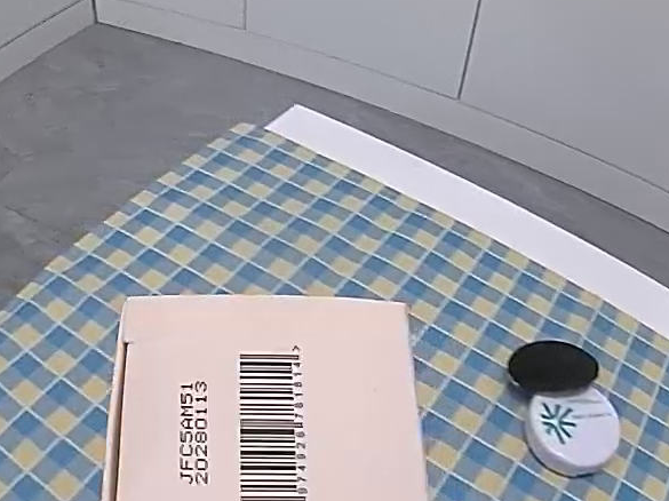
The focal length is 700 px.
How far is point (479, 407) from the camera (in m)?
0.383
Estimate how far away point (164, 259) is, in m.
0.447
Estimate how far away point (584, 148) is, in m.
1.136
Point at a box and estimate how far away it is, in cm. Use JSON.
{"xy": [262, 485], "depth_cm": 10.3}
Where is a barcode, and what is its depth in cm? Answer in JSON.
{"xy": [268, 376], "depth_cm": 11.2}
